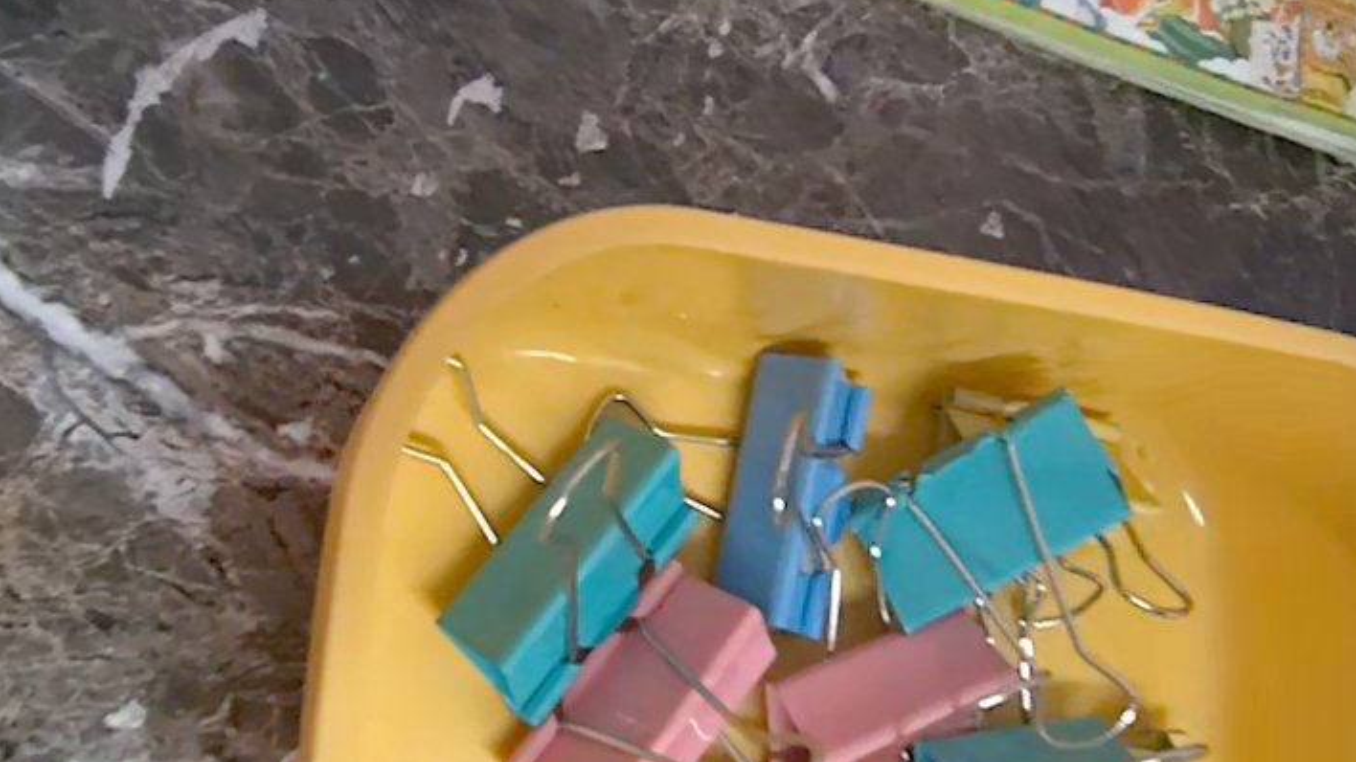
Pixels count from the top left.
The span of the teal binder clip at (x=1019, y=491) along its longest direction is 0.054 m.
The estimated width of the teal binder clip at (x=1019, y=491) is 0.029 m.
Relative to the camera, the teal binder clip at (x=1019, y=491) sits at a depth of 0.266 m.
